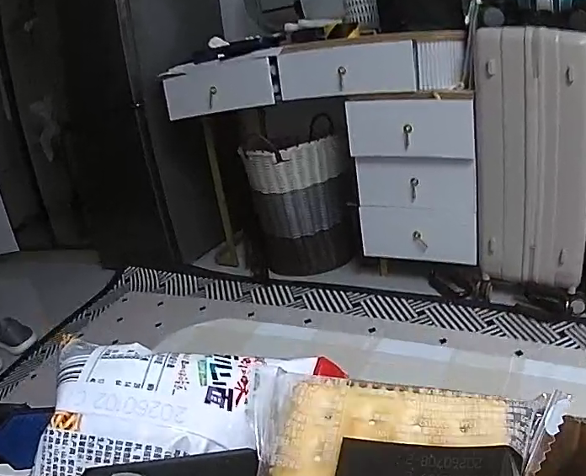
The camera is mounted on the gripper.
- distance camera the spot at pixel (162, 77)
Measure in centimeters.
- 166.3 cm
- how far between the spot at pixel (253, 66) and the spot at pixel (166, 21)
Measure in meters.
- 0.572 m
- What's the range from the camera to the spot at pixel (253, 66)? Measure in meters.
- 1.503 m
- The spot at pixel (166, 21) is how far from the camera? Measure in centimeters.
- 180.7 cm
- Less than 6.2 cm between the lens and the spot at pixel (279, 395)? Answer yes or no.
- no
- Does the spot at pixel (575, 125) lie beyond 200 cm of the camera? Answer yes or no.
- no
